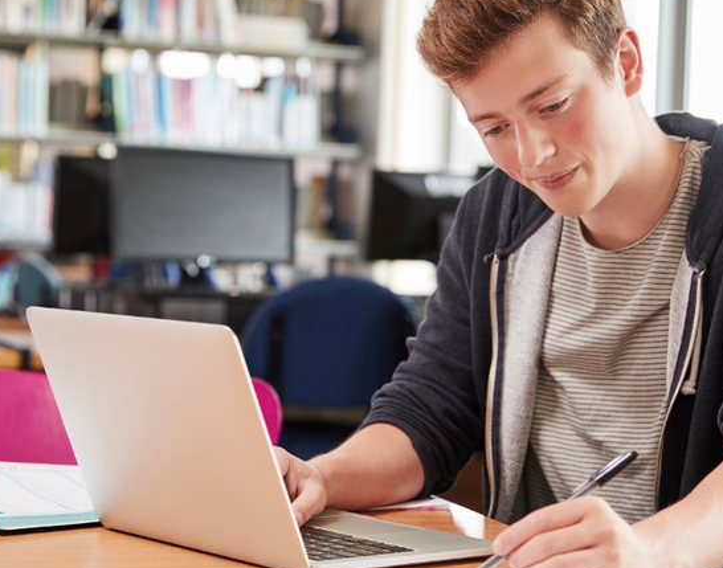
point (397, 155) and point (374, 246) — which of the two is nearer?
point (374, 246)

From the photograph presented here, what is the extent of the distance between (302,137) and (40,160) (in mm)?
1134

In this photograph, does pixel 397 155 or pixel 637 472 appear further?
pixel 397 155

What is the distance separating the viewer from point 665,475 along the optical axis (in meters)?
1.35

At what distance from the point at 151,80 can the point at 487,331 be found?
3.54 m

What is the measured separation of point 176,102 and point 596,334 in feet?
12.0

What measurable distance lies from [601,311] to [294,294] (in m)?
1.74

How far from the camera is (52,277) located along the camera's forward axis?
446 cm

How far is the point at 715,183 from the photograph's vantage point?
134 centimetres

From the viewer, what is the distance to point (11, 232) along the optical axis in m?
4.65

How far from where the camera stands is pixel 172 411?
3.10 ft

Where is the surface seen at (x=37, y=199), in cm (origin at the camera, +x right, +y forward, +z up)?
(-133, 467, 35)

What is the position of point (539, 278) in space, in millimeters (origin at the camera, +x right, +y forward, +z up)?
(232, 1477, 7)

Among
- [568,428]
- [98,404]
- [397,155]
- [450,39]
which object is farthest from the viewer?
[397,155]

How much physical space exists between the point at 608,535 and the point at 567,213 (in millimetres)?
547

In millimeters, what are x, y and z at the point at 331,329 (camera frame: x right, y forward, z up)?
(-82, 3109, -123)

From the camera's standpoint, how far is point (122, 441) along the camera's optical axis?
1.03 meters

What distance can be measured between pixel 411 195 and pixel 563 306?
8.50 feet

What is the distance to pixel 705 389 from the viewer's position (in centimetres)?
129

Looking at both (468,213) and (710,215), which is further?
(468,213)

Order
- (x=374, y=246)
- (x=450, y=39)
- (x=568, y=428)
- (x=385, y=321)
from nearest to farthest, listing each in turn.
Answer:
1. (x=450, y=39)
2. (x=568, y=428)
3. (x=385, y=321)
4. (x=374, y=246)

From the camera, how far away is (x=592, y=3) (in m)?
1.25

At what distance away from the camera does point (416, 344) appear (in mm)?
1565
